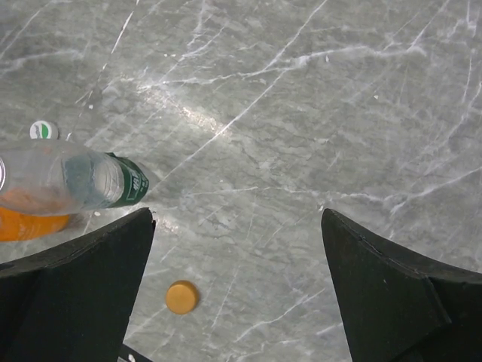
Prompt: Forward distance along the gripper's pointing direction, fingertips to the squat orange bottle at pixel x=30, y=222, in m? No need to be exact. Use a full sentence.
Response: The axial distance from the jaws to the squat orange bottle at pixel x=30, y=222 is 0.09 m.

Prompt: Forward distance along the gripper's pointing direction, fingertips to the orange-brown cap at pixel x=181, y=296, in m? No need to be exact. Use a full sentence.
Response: The axial distance from the jaws to the orange-brown cap at pixel x=181, y=296 is 0.04 m.

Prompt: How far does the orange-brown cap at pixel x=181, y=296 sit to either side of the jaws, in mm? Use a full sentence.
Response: Centering the tool tip on the orange-brown cap at pixel x=181, y=296 calls for a sideways translation of 76 mm to the left.

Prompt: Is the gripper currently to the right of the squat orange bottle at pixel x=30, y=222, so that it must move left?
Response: yes

